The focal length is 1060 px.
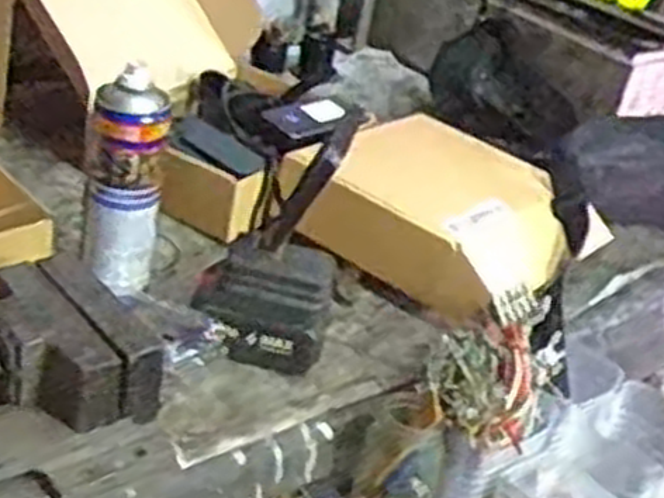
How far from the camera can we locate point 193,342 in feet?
2.814

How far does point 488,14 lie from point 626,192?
0.340 meters

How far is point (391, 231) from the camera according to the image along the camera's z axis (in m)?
1.007

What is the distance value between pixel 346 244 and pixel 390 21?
719mm

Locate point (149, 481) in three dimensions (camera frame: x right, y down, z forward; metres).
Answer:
(-0.133, 0.171, 0.767)

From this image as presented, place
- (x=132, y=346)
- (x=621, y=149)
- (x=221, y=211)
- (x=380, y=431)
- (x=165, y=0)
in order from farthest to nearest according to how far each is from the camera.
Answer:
1. (x=165, y=0)
2. (x=621, y=149)
3. (x=221, y=211)
4. (x=380, y=431)
5. (x=132, y=346)

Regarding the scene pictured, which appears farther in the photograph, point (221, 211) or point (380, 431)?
point (221, 211)

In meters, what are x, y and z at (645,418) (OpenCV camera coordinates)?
(0.268, 0.147, 0.953)

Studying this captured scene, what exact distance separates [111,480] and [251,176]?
394mm

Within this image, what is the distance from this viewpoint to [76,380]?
73.4 cm

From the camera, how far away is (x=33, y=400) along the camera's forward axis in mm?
743

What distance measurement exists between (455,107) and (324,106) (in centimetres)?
29.0

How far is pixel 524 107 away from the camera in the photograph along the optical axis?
57.01 inches

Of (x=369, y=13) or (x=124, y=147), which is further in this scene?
(x=369, y=13)

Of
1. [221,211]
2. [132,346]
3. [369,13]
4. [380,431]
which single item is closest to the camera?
[132,346]

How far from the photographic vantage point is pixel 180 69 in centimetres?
150.5

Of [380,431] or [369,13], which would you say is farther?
[369,13]

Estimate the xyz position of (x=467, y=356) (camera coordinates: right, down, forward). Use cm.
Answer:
(11.1, 8.9, 89.3)

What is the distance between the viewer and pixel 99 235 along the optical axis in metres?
0.894

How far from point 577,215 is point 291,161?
288mm

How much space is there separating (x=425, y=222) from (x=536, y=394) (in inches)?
7.93

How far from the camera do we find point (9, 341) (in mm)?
742

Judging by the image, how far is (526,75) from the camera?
1.440 m
